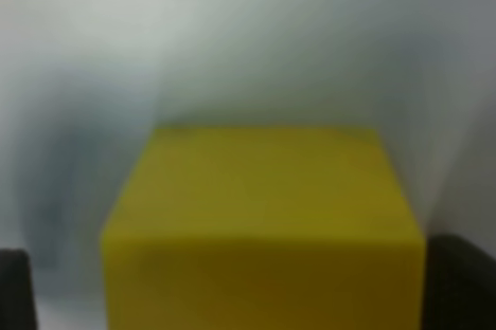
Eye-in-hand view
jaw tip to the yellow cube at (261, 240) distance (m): 0.036
